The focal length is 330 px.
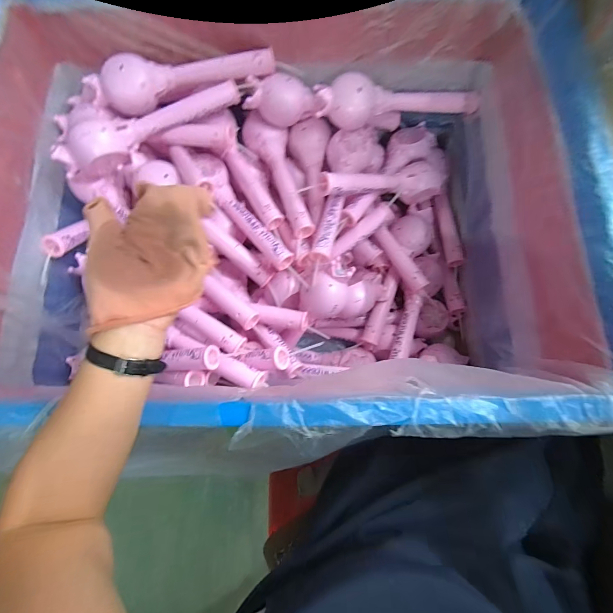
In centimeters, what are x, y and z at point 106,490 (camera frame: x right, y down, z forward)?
(-18.1, 16.6, 29.6)

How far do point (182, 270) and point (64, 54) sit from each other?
0.553 m

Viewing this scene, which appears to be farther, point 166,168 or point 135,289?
point 166,168

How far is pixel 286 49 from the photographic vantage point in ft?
1.829

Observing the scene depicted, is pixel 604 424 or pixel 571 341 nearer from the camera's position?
pixel 604 424

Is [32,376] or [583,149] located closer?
[583,149]

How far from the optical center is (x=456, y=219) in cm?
69.3

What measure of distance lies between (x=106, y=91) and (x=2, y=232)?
0.285 m

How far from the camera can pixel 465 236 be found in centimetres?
66.3

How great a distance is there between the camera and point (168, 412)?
32.0 cm

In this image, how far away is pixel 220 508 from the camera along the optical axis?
0.952 meters

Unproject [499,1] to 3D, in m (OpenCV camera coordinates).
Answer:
(0.282, -0.444, 0.478)

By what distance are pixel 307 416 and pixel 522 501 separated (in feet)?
1.015

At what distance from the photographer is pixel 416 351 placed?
66.8 cm

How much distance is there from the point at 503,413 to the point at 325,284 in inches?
12.72

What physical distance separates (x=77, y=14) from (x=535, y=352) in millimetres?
849

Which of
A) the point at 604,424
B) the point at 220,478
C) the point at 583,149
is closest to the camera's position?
the point at 604,424

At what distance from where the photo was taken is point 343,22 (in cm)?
51.2

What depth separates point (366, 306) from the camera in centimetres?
63.3

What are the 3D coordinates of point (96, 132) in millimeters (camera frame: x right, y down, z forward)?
(-328, -272, 511)

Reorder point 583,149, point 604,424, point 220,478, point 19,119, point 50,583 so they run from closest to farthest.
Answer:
point 50,583
point 604,424
point 583,149
point 19,119
point 220,478

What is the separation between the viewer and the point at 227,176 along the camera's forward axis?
2.046ft

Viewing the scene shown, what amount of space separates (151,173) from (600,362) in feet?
2.193
